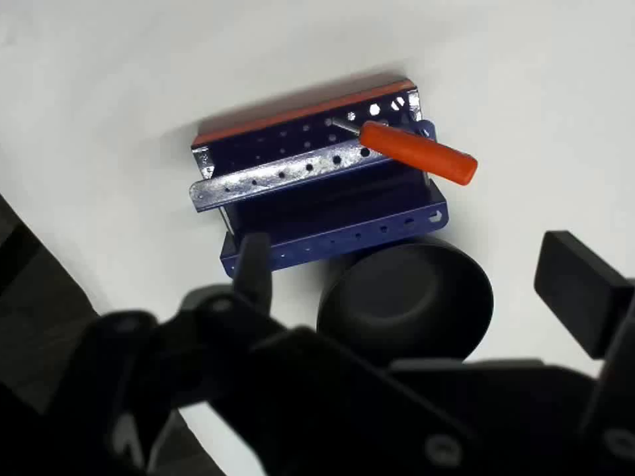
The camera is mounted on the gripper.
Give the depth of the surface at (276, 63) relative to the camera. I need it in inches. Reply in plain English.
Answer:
The surface at (276, 63) has a depth from the camera of 14.3 inches.
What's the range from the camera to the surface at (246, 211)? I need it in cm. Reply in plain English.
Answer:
Looking through the camera, the surface at (246, 211) is about 40.8 centimeters away.
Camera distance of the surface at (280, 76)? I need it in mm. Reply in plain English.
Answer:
The distance from the camera to the surface at (280, 76) is 368 millimeters.
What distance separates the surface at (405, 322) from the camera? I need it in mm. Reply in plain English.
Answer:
The depth of the surface at (405, 322) is 489 millimeters.
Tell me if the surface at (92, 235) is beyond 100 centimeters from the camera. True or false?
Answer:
False.
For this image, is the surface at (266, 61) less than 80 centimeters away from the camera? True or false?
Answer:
True.
